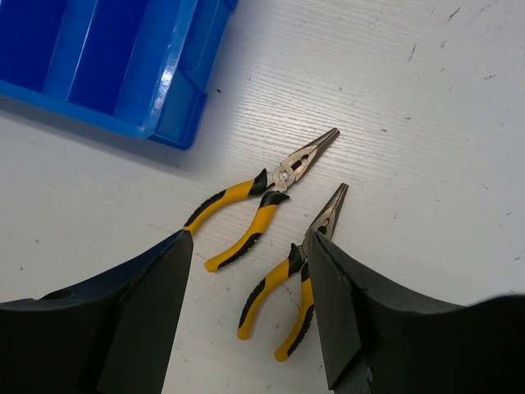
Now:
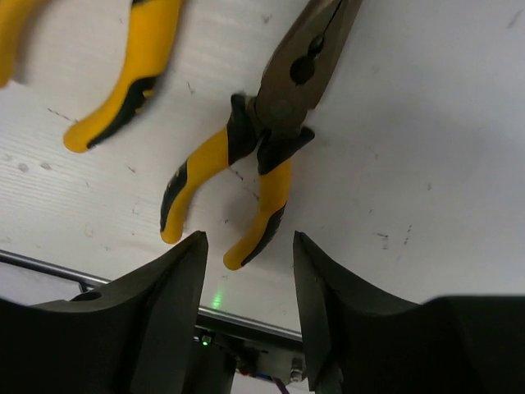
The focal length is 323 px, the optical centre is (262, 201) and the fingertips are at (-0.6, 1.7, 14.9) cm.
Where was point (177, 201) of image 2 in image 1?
[256, 301]
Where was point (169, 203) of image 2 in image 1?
[250, 303]
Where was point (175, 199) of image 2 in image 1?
[255, 299]
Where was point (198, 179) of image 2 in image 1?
[271, 285]
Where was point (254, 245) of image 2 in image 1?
[297, 334]
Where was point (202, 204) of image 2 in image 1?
[263, 314]
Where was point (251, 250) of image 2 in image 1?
[294, 338]
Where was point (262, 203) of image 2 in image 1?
[303, 302]
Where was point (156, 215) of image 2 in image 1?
[233, 322]
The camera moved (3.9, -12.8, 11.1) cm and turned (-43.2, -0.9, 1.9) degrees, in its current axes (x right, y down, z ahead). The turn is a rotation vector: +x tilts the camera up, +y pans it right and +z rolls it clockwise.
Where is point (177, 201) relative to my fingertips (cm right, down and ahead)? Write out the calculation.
In image 1: (256, 301)
Lens distortion: small
Corrected for the turn = (256, 301) rotated by (43.2, 0.9, -1.9) degrees = (260, 44)
Parallax in y = 44 − 201 = -157 px
Pixels from centre = 44 − 201 = -157 px
Depth = (focal length × move down − pixels from centre × move ahead) / parallax = (323 × (-12.8) − (-157) × 11.1) / (-157) = (-4134.4 − (-1742.7)) / (-157) = -2391.7 / (-157) = 15.2 cm
Right of the camera = (x − centre x) × depth / focal length = (177 − 262) × 15.2 / 323 = -4.0 cm
Down from the camera = (y − centre y) × depth / focal length = (201 − 201) × 15.2 / 323 = 0.0 cm
Offset = (right, down, depth) − fingertips = (-4.0, 0.0, 15.2) − (-0.6, 1.7, 14.9) = (-3.4, -1.7, 0.3) cm
If I closed now, would that point be between the fingertips? maybe
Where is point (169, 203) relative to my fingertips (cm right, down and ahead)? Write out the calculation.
In image 1: (250, 303)
Lens distortion: small
Corrected for the turn = (250, 303) rotated by (43.2, 0.9, -1.9) degrees = (254, 46)
Parallax in y = 46 − 203 = -157 px
Pixels from centre = 46 − 201 = -155 px
Depth = (focal length × move down − pixels from centre × move ahead) / parallax = (323 × (-12.8) − (-155) × 11.1) / (-157) = (-4134.4 − (-1720.5)) / (-157) = -2413.9 / (-157) = 15.4 cm
Right of the camera = (x − centre x) × depth / focal length = (169 − 262) × 15.4 / 323 = -4.4 cm
Down from the camera = (y − centre y) × depth / focal length = (203 − 201) × 15.4 / 323 = 0.1 cm
Offset = (right, down, depth) − fingertips = (-4.4, 0.1, 15.4) − (-0.6, 1.7, 14.9) = (-3.8, -1.6, 0.5) cm
If I closed now, would that point be between the fingertips? maybe
